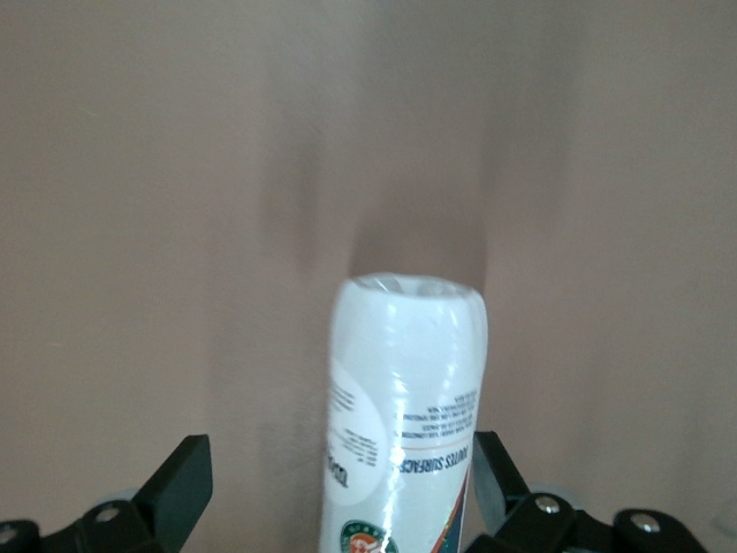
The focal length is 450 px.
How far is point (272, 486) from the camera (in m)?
0.279
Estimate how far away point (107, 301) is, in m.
0.259
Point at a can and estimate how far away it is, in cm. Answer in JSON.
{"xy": [409, 381], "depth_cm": 19.3}
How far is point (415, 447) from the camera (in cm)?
19.6
